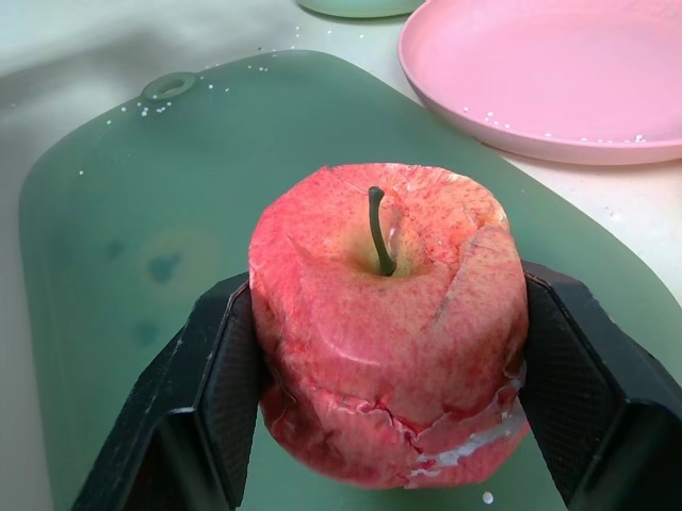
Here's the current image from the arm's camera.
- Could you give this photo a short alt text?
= A worn, red apple with a dark stem sits between two black gripper fingers above a green board.
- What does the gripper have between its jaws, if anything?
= A red apple, apparently artificial
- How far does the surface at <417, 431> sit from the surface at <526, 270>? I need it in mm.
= 38
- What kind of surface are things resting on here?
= A green board lies on a white surface, with a pink plate beside it.
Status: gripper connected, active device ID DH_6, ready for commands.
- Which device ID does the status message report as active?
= DH_6
